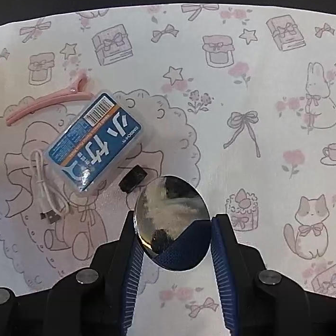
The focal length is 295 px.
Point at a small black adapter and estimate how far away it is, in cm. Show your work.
Pixel: (132, 177)
Opposite edges: (121, 191), (144, 168)
Size in pixels = sqrt((144 - 121)**2 + (191 - 168)**2) = 33 px
Actual size ~ 2.7 cm
Distance from the camera = focal length * actual size / size in pixels = 295 * 2.7 / 33 = 24.1 cm
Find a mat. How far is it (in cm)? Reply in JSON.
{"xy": [270, 112], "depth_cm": 27.0}
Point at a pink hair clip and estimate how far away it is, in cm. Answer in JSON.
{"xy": [45, 104], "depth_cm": 26.6}
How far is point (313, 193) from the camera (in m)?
0.259
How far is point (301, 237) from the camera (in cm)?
25.3
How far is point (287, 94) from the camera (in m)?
0.272
